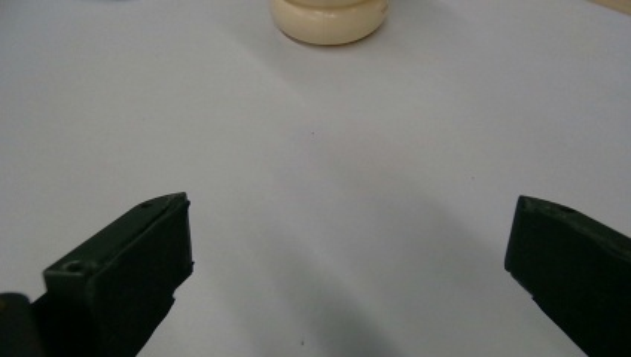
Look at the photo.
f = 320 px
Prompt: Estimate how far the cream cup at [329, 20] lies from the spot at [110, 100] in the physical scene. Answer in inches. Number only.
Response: 7.0

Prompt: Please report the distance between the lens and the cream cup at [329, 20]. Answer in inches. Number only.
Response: 9.6

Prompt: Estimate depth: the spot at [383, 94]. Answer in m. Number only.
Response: 0.235

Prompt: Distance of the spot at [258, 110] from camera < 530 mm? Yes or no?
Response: yes

